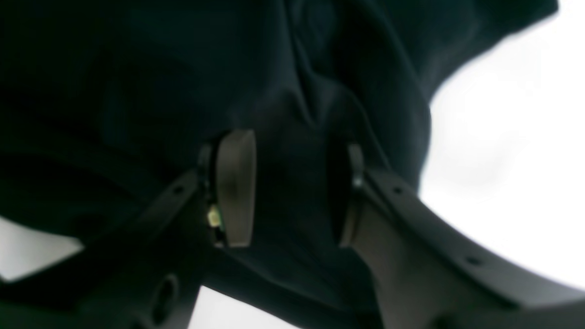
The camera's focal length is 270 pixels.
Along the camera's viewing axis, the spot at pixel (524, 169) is 18.6 cm out.
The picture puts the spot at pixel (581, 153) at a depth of 18.3 cm.
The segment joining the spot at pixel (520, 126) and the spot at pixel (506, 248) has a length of 8.4 cm.
